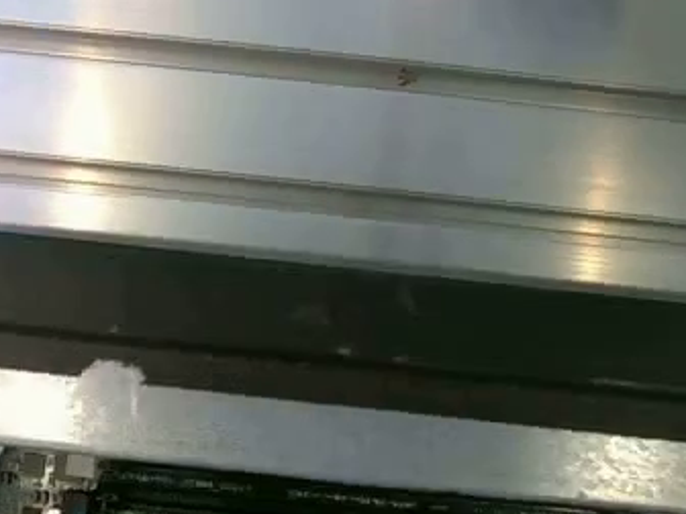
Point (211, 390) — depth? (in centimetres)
6.9 centimetres
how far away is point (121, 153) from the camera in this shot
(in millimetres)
244 millimetres
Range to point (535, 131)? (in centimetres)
25.7 centimetres
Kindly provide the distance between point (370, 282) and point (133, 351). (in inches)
0.8 inches
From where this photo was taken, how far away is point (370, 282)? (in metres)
0.070 metres
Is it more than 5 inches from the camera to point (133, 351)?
no
